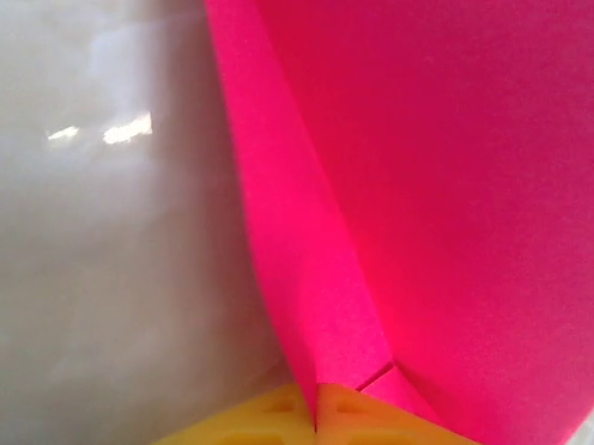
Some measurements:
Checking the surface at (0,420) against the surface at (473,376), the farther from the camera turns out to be the surface at (473,376).
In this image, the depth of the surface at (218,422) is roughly 7 cm.
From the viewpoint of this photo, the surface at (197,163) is 8 cm away.
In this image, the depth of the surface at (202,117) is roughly 8 cm.
